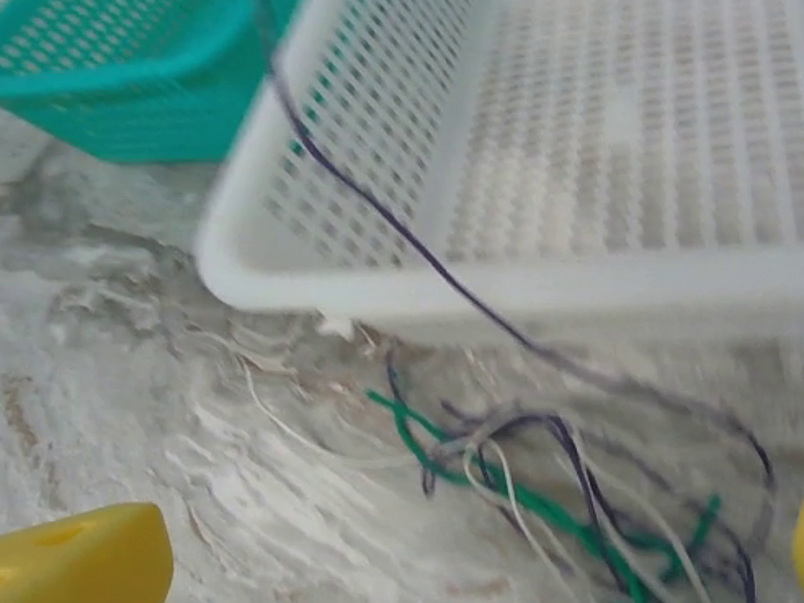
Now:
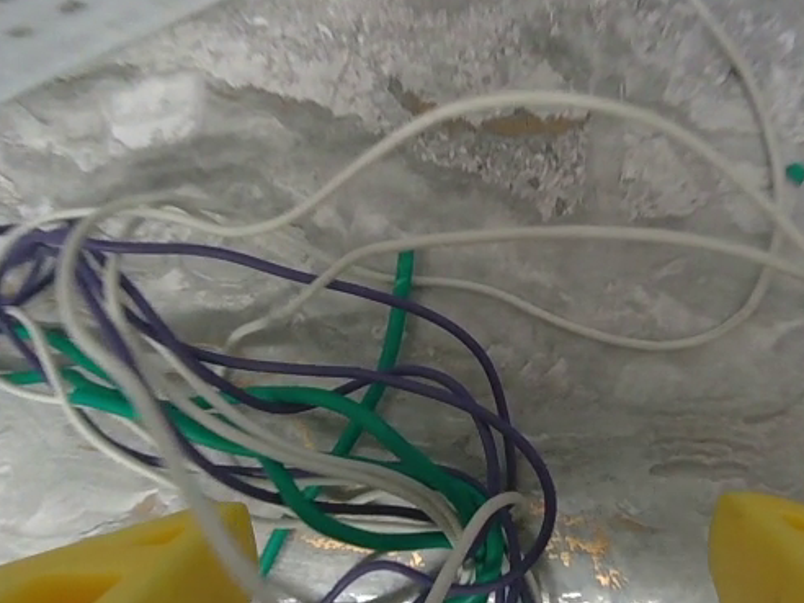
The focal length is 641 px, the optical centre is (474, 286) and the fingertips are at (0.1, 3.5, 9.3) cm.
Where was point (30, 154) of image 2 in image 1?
[512, 373]
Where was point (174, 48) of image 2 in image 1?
[612, 352]
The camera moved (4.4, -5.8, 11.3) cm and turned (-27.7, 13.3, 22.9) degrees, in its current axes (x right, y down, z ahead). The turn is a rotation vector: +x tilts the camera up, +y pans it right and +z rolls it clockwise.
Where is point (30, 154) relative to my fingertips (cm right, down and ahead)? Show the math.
In image 1: (512, 373)
Lens distortion: small
Without the rotation = (512, 373) rotated by (27.7, -13.3, -22.9) degrees = (329, 68)
Parallax in x = 329 - 30 = 299 px
Pixels from centre = 329 - 474 = -145 px
Depth = (focal length * move right - pixels from centre * move ahead) / parallax = (641 * 4.4 - (-145) * 11.3) / 299 = (2820.4 - (-1638.5)) / 299 = 4458.9 / 299 = 14.9 cm
Right of the camera ≈ -10.5 cm
Down from the camera ≈ -3.1 cm
Offset = (right, down, depth) - fingertips = (-10.5, -3.1, 14.9) - (0.1, 3.5, 9.3) = (-10.6, -6.6, 5.6) cm
Between the fingers? no
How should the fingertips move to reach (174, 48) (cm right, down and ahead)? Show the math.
In image 1: (612, 352)
Lens distortion: small
Without the rotation = (612, 352) rotated by (27.7, -13.3, -22.9) degrees = (418, 5)
Parallax in x = 418 - 174 = 244 px
Pixels from centre = 418 - 474 = -56 px
Depth = (focal length * move right - pixels from centre * move ahead) / parallax = (641 * 4.4 - (-56) * 11.3) / 244 = (2820.4 - (-632.8)) / 244 = 3453.2 / 244 = 14.2 cm
Right of the camera = (x - centre x) * depth / focal length = (174 - 474) * 14.2 / 641 = -6.6 cm
Down from the camera = (y - centre y) * depth / focal length = (48 - 286) * 14.2 / 641 = -5.3 cm
Offset = (right, down, depth) - fingertips = (-6.6, -5.3, 14.2) - (0.1, 3.5, 9.3) = (-6.7, -8.8, 4.9) cm
Between the fingers? no
